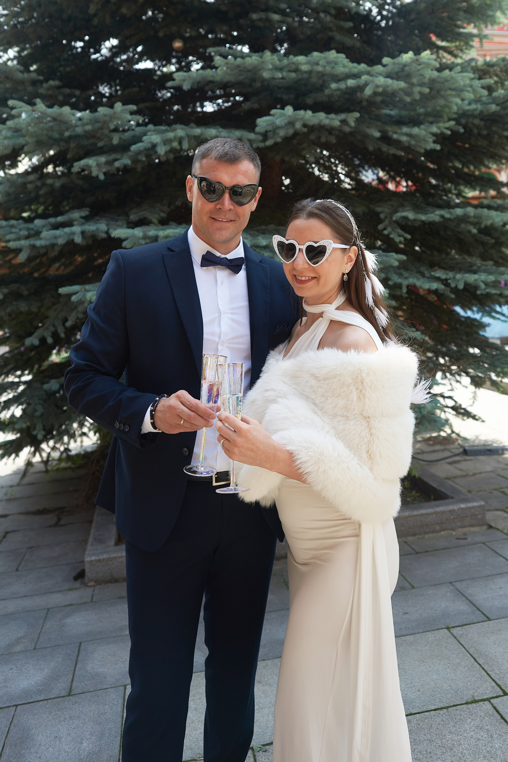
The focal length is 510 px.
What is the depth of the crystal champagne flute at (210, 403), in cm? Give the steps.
Edges: (219, 354), (198, 476)
Actual span ≈ 26.1 cm
Span in the image = √((219 − 198)² + (476 − 354)²) = 124 px
Distance = focal length × actual span / span in the image = 510 × 26.1 / 124 = 107.3 cm
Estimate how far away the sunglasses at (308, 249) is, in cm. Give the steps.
Edges: (272, 241), (349, 248)
Actual span ≈ 17.7 cm
Span in the image = √((349 − 272)² + (248 − 241)²) = 77 px
Distance = focal length × actual span / span in the image = 510 × 17.7 / 77 = 117.2 cm
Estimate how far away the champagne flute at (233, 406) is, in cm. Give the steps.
Edges: (231, 362), (231, 493)
Actual span ≈ 26.3 cm
Span in the image = 493 − 362 = 131 px
Distance = focal length × actual span / span in the image = 510 × 26.3 / 131 = 102.4 cm
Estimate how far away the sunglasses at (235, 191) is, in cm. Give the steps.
Edges: (192, 177), (258, 186)
Actual span ≈ 16.4 cm
Span in the image = √((258 − 192)² + (186 − 177)²) = 67 px
Distance = focal length × actual span / span in the image = 510 × 16.4 / 67 = 124.8 cm
